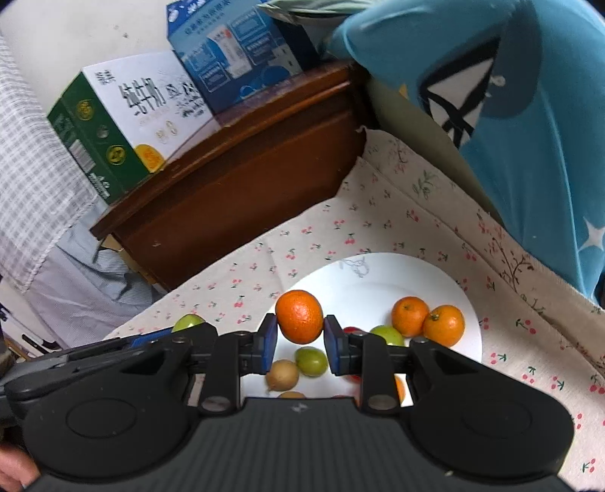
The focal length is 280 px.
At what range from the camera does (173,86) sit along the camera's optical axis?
0.442 meters

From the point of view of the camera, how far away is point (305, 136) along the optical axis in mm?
349

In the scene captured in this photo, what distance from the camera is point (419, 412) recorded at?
0.051m

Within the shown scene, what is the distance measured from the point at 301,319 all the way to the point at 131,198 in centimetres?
35.1

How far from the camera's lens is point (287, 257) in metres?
0.354

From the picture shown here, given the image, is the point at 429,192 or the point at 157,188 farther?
the point at 157,188

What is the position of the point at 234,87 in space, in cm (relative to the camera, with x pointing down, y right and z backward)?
(-34.8, -13.3, -50.2)

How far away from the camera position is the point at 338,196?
0.383 metres

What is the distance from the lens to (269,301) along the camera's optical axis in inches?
12.55

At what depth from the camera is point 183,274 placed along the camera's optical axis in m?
0.483

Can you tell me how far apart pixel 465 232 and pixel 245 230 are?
32.3cm

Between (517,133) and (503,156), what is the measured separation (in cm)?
2.1

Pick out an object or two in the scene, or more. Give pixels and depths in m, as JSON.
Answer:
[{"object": "white plate", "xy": [378, 280], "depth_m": 0.257}]

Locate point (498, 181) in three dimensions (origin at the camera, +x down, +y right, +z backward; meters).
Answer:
(-0.043, 0.117, -0.131)

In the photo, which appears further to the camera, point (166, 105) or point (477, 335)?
point (166, 105)

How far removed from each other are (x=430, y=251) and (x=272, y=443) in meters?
0.246

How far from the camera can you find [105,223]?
1.259 feet

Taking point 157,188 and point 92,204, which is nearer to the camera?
point 157,188
